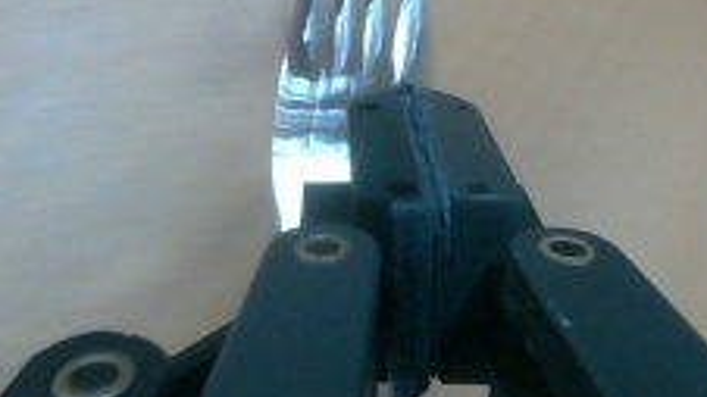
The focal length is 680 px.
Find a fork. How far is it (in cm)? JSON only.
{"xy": [348, 67], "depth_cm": 12.1}
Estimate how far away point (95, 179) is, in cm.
11.3
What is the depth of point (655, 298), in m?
0.072
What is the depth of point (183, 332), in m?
0.114
